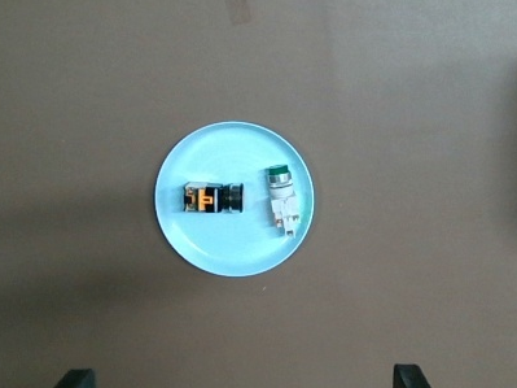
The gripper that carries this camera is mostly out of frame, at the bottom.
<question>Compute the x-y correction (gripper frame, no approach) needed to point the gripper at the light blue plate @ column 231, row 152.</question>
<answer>Move the gripper 1.9 inches left and 2.5 inches up.</answer>
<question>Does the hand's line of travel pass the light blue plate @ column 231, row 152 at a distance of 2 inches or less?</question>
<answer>Nope</answer>
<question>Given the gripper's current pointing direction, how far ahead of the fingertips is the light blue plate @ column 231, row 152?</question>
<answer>I'd say 16.9 inches.</answer>
